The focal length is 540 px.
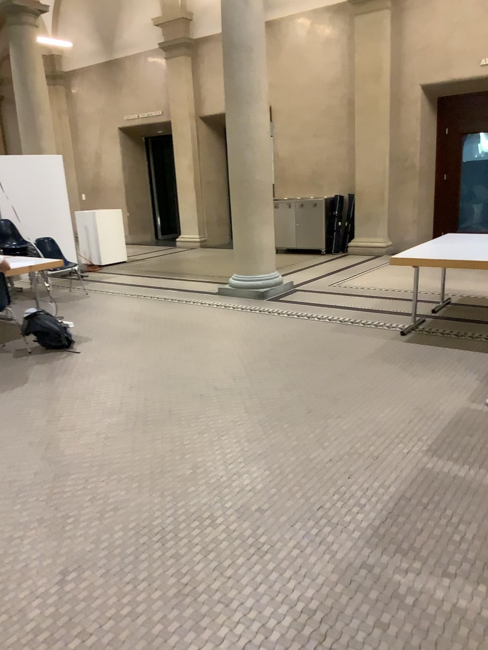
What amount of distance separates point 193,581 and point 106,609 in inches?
12.8

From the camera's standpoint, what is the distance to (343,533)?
2283mm

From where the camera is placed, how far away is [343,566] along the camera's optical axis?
2.10 metres

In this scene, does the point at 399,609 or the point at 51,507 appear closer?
the point at 399,609

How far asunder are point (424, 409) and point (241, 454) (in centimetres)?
124

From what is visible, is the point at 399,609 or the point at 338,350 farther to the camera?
the point at 338,350

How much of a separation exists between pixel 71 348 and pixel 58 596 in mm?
3177

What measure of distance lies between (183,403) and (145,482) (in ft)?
3.21

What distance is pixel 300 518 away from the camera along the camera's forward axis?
2.40m

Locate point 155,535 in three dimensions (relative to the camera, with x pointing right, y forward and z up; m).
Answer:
(-0.38, 2.34, -0.94)

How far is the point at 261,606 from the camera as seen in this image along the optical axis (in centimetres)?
193

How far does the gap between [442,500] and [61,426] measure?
2.30m

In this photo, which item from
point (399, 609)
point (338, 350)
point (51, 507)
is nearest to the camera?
point (399, 609)

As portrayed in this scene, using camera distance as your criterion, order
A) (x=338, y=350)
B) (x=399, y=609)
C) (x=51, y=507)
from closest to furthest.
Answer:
(x=399, y=609) → (x=51, y=507) → (x=338, y=350)

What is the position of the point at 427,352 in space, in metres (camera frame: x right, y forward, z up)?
(1.50, 4.39, -0.29)

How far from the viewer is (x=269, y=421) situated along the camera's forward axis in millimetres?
3363

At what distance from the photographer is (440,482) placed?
2.60 meters

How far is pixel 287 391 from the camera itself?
3809mm

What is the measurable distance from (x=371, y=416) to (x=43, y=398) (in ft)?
7.58

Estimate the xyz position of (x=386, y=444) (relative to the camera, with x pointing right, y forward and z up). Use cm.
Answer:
(80, 299, -70)

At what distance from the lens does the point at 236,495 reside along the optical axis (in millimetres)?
2602

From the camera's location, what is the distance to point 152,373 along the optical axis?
168 inches
